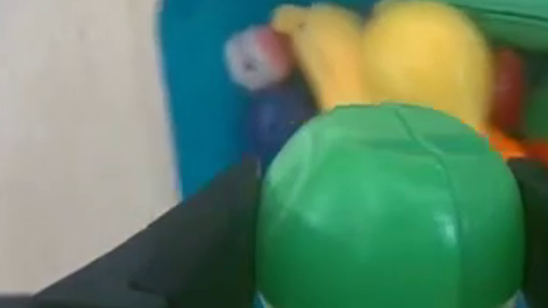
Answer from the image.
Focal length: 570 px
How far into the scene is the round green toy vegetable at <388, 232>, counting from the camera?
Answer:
Around 8.5 cm.
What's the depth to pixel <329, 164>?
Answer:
About 9.2 cm.
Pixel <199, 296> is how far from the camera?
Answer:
Depth: 7.0 cm.
